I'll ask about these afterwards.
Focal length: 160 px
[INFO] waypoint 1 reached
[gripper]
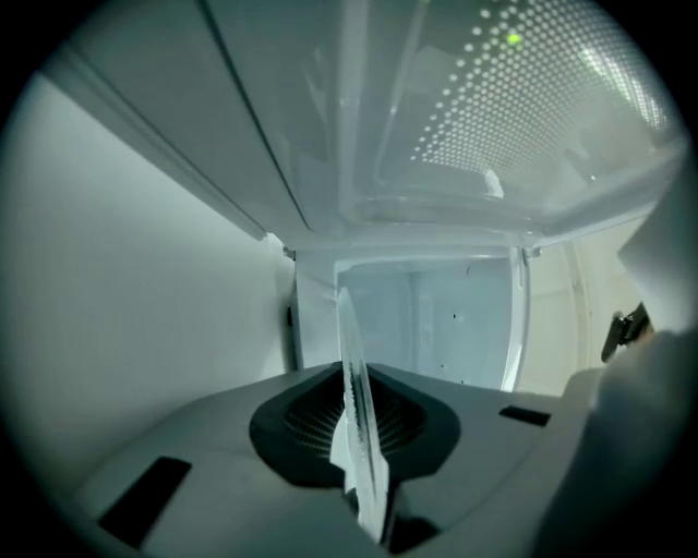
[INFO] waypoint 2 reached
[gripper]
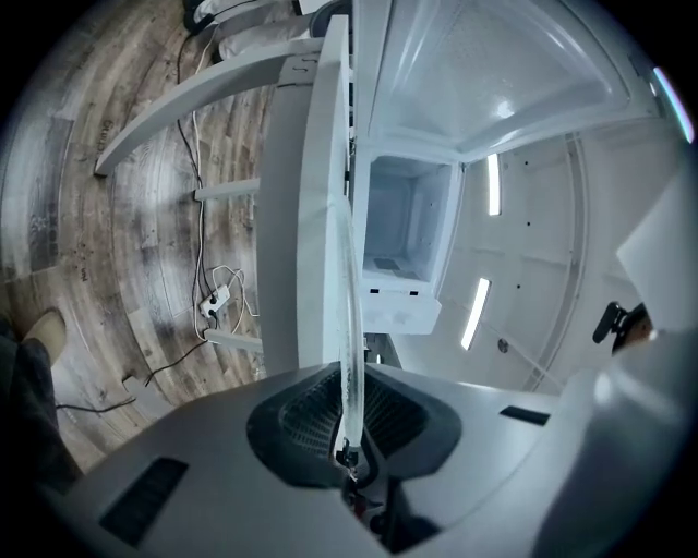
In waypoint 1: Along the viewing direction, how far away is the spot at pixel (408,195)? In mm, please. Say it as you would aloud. Sixty-three millimetres
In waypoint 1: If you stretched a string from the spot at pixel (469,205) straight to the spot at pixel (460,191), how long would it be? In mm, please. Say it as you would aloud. Fourteen millimetres
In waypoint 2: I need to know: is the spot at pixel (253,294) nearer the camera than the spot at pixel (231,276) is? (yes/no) No
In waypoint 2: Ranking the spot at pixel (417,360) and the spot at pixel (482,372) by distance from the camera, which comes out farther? The spot at pixel (417,360)
